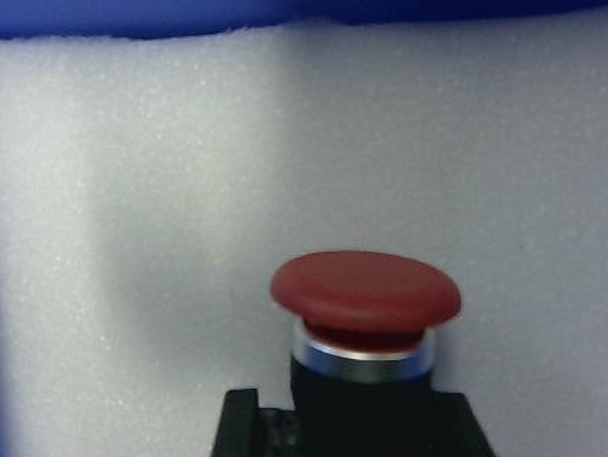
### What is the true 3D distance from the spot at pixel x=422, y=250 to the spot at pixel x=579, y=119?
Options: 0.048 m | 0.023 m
0.048 m

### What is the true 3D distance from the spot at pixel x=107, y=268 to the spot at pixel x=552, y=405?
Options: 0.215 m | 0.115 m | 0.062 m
0.115 m

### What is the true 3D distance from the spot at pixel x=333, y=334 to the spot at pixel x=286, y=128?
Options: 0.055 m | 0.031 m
0.055 m

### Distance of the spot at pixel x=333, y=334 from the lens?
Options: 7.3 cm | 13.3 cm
13.3 cm

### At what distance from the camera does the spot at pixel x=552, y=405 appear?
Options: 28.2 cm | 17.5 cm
17.5 cm

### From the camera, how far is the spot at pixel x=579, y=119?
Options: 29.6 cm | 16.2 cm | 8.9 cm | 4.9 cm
16.2 cm

